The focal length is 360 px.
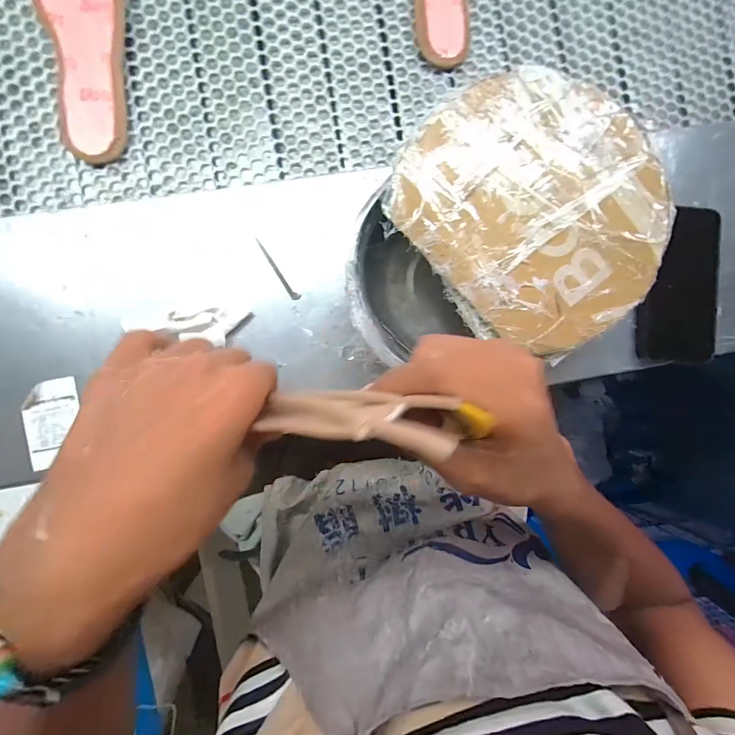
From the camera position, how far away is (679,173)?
1.279 feet

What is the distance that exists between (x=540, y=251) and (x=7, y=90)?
1.758 ft

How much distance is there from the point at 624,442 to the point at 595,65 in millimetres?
1123

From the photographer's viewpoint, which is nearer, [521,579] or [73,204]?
[521,579]

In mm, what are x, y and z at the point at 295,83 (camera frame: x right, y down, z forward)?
(-76, -299, 376)

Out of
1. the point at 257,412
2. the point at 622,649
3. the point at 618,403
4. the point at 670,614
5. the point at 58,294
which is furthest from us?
the point at 618,403

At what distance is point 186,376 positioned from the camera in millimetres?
168

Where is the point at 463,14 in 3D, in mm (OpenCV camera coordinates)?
(102, -372, 378)

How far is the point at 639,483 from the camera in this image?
1.156 m

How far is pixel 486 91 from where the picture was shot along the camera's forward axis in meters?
0.292

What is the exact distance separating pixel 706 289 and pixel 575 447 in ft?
2.858

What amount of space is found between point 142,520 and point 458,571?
0.785 ft

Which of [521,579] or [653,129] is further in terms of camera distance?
[653,129]

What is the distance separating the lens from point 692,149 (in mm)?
385

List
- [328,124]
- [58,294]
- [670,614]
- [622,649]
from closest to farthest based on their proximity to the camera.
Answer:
[622,649]
[670,614]
[58,294]
[328,124]

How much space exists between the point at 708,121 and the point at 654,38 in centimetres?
11.0

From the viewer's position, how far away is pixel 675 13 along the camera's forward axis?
0.402 metres

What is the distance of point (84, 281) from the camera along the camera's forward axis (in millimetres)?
335

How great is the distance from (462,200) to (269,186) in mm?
205

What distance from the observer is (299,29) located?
0.377 metres

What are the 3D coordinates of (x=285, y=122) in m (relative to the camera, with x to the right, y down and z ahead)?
(-0.086, -0.258, 0.376)

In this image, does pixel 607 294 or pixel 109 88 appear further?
pixel 109 88

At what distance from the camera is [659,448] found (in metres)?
1.076
